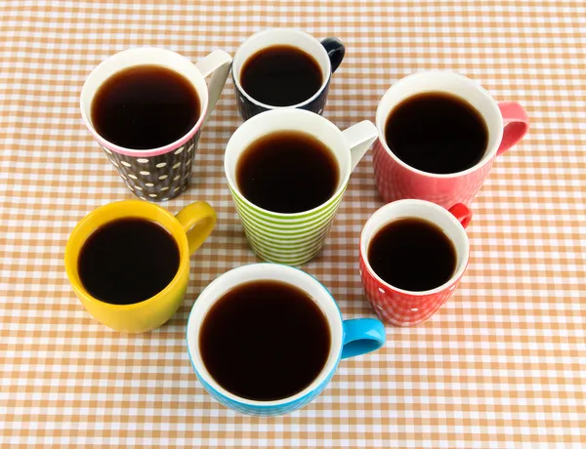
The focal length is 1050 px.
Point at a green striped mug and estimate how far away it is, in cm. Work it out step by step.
Location: (306, 224)
Edges: (269, 261), (319, 116)
Size in pixels = √((319 − 269)² + (261 − 116)²) = 153 px
True size ≈ 10.9 cm
Distance = focal length × true size ÷ size in pixels = 1050 × 10.9 ÷ 153 = 74.8 cm
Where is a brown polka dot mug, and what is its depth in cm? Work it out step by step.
Location: (175, 154)
Edges: (140, 197), (175, 53)
Size in pixels = √((175 − 140)² + (197 − 53)²) = 148 px
True size ≈ 10.9 cm
Distance = focal length × true size ÷ size in pixels = 1050 × 10.9 ÷ 148 = 77.3 cm
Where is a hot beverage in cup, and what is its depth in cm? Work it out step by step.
Location: (272, 338)
Edges: (188, 342), (383, 334)
Size in pixels = √((383 − 188)² + (342 − 334)²) = 195 px
True size ≈ 13.3 cm
Distance = focal length × true size ÷ size in pixels = 1050 × 13.3 ÷ 195 = 71.6 cm
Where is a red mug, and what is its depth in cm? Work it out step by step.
Location: (451, 183)
Edges: (377, 186), (516, 102)
Size in pixels = √((516 − 377)² + (186 − 102)²) = 162 px
True size ≈ 12.0 cm
Distance = focal length × true size ÷ size in pixels = 1050 × 12.0 ÷ 162 = 77.8 cm
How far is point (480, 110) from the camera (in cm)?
78.5
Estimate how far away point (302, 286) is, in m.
0.72
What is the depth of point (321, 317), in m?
0.72
